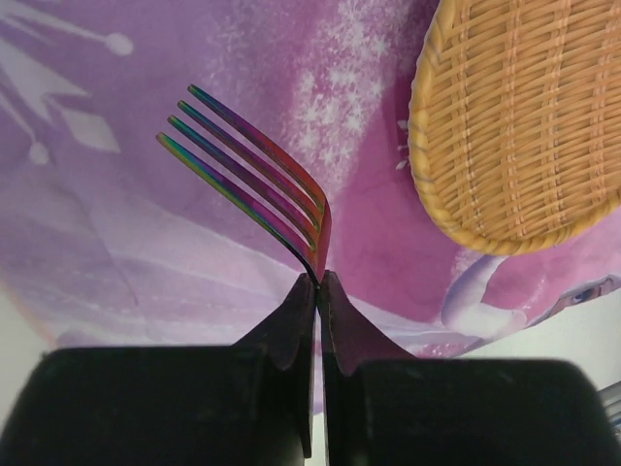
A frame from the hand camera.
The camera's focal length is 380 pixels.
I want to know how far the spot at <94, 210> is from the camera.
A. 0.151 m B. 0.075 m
A. 0.151 m
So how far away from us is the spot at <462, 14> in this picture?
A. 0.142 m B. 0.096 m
A. 0.142 m
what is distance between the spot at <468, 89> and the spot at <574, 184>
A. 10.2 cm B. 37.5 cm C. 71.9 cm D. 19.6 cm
A. 10.2 cm
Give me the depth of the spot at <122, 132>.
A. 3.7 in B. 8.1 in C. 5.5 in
C. 5.5 in
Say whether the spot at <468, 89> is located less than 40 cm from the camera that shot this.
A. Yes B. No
A. Yes
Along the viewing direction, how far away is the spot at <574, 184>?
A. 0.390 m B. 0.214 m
B. 0.214 m
